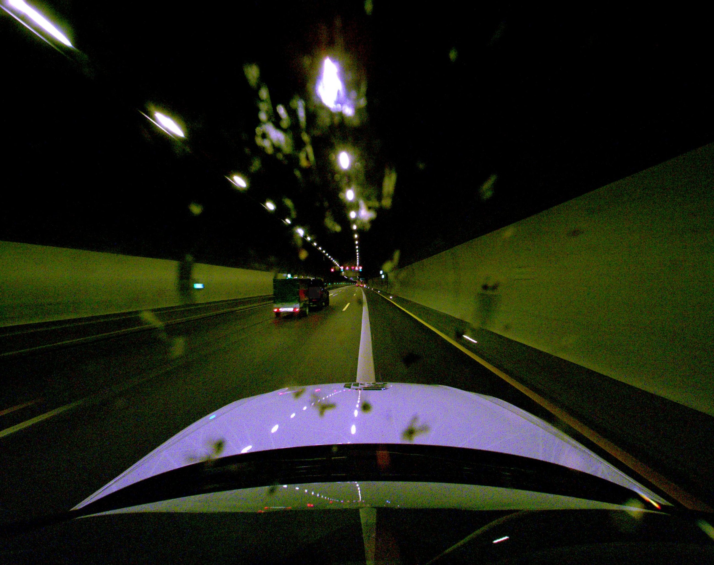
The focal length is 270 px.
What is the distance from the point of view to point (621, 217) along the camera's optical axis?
407 centimetres

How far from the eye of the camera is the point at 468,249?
9.95 metres

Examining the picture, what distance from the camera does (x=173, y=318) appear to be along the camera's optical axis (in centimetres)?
1031

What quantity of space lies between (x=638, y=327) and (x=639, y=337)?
14cm

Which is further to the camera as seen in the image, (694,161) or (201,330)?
(201,330)

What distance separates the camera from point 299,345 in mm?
6601

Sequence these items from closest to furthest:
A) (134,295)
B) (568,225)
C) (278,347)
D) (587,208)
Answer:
(587,208)
(568,225)
(278,347)
(134,295)

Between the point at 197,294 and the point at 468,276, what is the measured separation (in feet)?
63.1

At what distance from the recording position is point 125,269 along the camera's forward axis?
14.2m

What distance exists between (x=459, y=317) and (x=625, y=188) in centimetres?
754

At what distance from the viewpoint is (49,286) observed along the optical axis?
1077 centimetres

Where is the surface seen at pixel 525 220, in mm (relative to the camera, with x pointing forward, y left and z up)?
(6292, -3853, 1409)

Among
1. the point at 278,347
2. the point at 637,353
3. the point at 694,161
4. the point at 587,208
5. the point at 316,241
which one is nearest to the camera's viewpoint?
the point at 694,161

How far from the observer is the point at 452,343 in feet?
22.0

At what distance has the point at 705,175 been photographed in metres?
3.02

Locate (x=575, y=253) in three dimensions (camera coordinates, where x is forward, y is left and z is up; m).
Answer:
(5.09, -4.06, 0.50)

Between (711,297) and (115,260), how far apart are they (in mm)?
19605

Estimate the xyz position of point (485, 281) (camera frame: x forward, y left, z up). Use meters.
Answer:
(9.03, -4.16, -0.02)

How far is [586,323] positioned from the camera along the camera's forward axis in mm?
4785

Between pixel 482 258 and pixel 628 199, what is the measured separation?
5.12 metres

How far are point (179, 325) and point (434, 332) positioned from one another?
9167mm

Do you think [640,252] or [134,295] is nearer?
[640,252]
